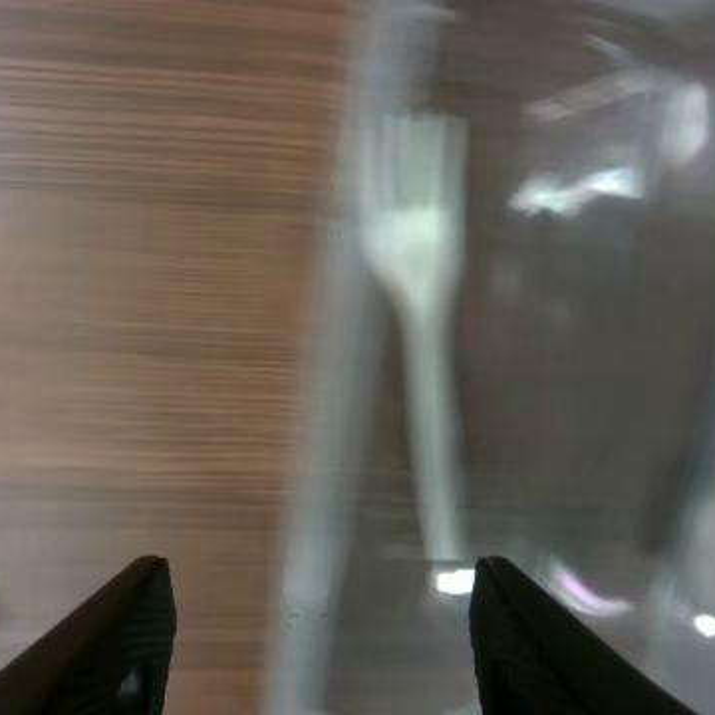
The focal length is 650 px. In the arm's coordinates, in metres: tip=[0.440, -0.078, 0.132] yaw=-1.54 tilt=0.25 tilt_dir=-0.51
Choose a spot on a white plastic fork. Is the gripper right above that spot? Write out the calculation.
White plastic fork: pixel (414, 161)
Spot straight below the gripper: (275, 359)
Offset right in the picture ~ 0.048 m
Offset up in the picture ~ 0.069 m
Picture right, in the arm's axes = (cos(yaw), sin(yaw)) = (cos(-1.54), sin(-1.54)) = (0.031, -1.000)
Picture up, in the arm's axes = (-sin(yaw), cos(yaw)) = (1.000, 0.031)
Move = offset right * picture right + offset up * picture up = 0.048 * (0.031, -1.000) + 0.069 * (1.000, 0.031) = (0.070, -0.046) m
Target = tip + move = (0.440, -0.078) + (0.070, -0.046) = (0.510, -0.124) m
Length of the move = sqrt(0.070**2 + (-0.046)**2) = 0.084 m
Lined up (within 0.02 m)? 0.084 >= 0.02, so no
